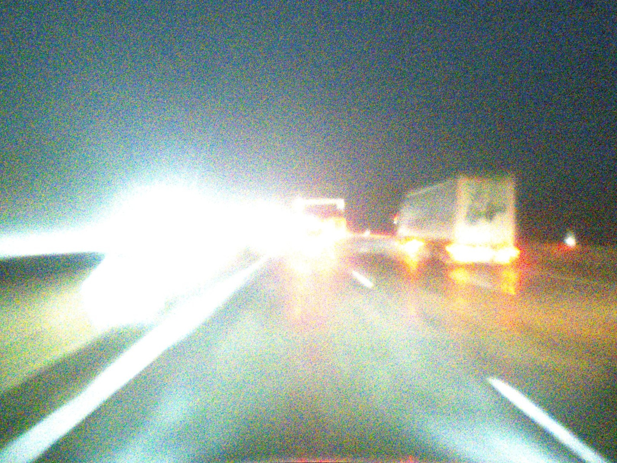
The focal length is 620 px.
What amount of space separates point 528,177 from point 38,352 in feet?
76.8

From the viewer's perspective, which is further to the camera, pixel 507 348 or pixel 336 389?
pixel 507 348

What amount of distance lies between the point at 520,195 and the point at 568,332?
695 inches

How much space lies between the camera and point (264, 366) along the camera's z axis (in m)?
7.14

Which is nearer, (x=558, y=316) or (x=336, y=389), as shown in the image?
(x=336, y=389)

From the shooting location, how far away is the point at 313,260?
30884 millimetres

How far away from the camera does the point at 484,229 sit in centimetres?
2652

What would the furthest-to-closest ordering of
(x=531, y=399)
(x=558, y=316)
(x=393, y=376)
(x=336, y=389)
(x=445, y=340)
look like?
(x=558, y=316) > (x=445, y=340) > (x=393, y=376) > (x=336, y=389) > (x=531, y=399)

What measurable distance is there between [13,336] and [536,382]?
5.42 m

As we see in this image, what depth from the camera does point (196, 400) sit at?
233 inches

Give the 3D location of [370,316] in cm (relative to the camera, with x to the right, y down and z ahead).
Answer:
(111, 146, 1118)

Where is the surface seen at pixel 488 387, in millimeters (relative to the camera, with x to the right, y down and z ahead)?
(1763, 1456, 6099)

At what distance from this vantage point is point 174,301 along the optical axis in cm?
1323

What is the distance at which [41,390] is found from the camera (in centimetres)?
615

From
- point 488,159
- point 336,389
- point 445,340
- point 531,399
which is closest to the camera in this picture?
point 531,399

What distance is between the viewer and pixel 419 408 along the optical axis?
18.4ft

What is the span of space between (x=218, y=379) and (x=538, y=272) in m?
22.1

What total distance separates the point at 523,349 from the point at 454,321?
2.30m

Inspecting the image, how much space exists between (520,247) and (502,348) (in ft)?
62.9

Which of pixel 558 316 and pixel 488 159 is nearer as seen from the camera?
pixel 558 316

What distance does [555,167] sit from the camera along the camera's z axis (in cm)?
2455

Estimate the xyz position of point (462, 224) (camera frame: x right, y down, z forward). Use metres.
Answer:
(6.59, -0.29, 26.47)

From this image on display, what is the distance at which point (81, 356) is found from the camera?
7.73 meters
